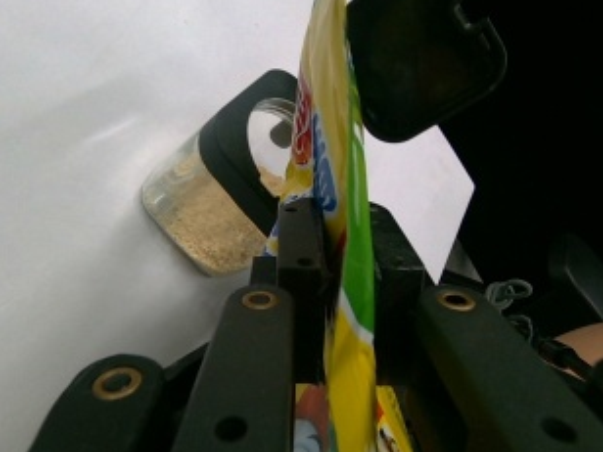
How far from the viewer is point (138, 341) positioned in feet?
0.676

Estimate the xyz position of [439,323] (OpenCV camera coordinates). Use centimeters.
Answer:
(2.2, 1.6, 6.9)

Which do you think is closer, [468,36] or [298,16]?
[468,36]

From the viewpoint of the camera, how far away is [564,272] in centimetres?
39.6

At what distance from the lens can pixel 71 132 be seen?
0.696ft

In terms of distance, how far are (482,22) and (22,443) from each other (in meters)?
0.262

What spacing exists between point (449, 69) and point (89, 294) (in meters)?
0.200

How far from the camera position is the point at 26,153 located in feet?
0.640

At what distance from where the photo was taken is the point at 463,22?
0.626ft

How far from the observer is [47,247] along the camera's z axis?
0.625ft

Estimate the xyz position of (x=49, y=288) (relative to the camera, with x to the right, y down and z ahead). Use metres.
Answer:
(-0.113, 0.028, 0.186)

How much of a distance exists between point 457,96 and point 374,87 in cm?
4.0

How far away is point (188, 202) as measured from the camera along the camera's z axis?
203 mm

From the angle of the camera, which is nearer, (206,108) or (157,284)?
(157,284)

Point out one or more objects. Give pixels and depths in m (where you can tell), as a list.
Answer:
- jar (206, 204): 0.196 m
- pouch (343, 220)

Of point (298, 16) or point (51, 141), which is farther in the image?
point (298, 16)

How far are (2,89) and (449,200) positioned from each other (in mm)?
402

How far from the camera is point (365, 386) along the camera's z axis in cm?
7.1
